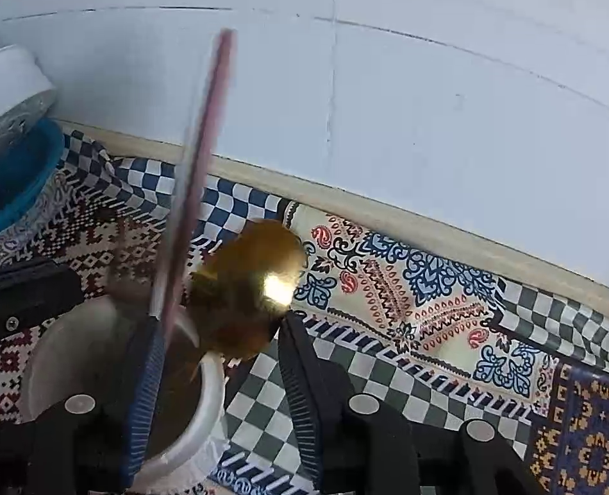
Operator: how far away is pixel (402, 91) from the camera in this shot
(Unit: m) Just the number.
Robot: 0.222
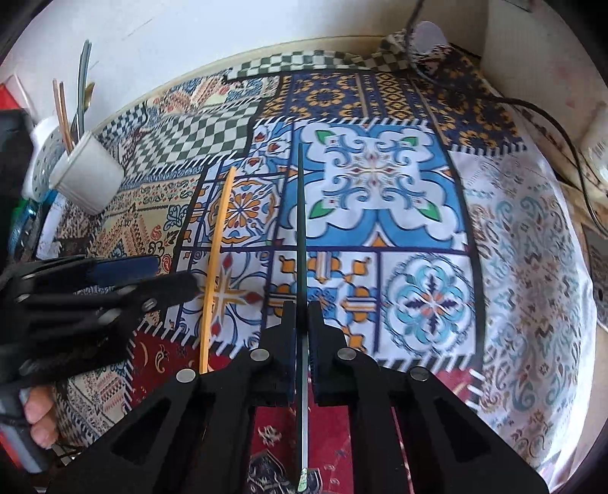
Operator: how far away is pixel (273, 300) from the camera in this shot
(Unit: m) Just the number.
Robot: 0.140
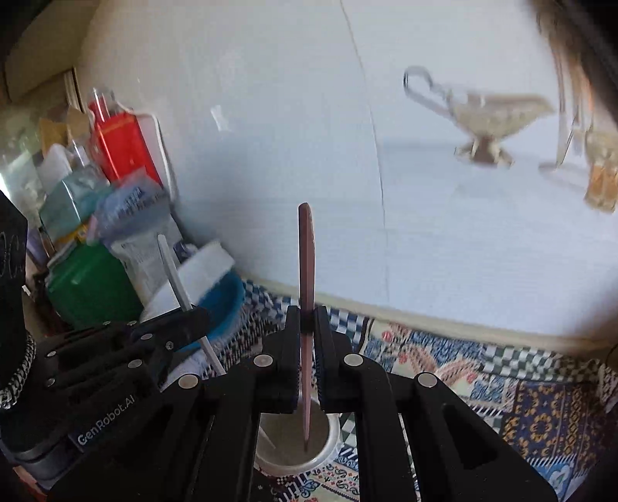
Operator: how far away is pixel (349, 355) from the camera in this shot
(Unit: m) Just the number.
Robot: 0.082
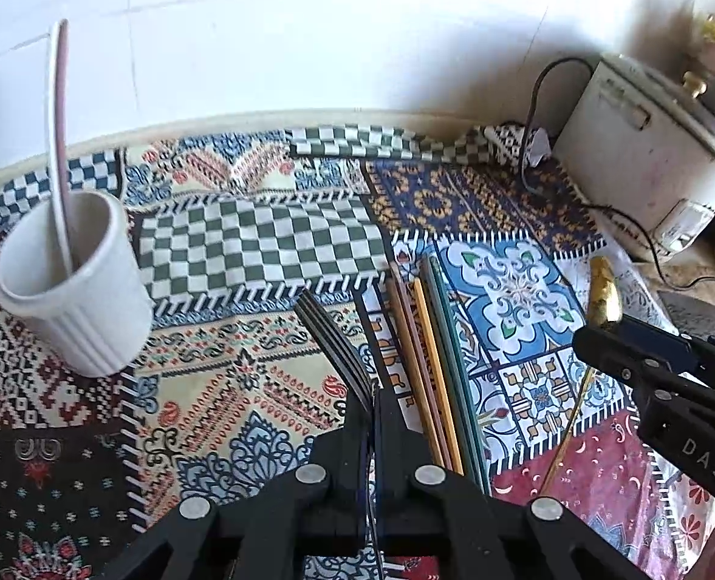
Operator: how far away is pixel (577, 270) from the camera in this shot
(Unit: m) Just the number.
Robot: 0.359
